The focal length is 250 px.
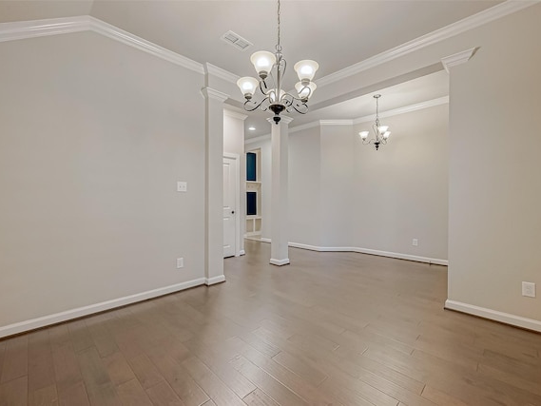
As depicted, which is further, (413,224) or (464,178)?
(413,224)

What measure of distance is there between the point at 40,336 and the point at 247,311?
6.01 feet

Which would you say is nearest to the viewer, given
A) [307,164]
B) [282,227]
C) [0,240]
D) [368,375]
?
[368,375]

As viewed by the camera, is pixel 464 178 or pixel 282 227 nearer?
pixel 464 178

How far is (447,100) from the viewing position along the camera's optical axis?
4.35m

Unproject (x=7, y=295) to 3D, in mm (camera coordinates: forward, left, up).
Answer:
(2186, 2260, -792)

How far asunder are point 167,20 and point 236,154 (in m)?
2.81

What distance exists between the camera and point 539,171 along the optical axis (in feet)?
7.36

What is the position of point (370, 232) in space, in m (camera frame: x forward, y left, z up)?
(5.51, -2.16, -0.64)

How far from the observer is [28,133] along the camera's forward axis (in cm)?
226

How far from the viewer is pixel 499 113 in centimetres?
244

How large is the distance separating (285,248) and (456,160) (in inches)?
115

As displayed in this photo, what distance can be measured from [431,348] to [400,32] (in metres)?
3.06

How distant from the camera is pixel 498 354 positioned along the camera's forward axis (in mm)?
1931

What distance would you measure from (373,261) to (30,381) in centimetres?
481

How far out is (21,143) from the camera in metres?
2.22

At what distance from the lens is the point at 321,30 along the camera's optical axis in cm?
269

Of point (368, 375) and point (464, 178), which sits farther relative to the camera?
point (464, 178)

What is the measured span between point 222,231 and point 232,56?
2317 millimetres

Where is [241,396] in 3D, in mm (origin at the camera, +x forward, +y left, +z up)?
(1531, 172, -1163)

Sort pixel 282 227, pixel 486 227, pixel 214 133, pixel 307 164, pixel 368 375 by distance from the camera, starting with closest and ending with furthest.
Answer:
pixel 368 375 < pixel 486 227 < pixel 214 133 < pixel 282 227 < pixel 307 164

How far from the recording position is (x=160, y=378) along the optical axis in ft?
5.49

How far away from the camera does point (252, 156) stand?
287 inches
